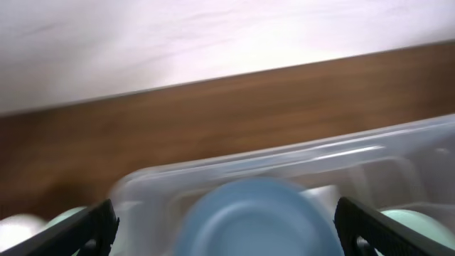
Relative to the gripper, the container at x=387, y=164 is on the right.
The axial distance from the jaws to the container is 21.3 centimetres.
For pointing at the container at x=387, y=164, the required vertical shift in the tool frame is down.
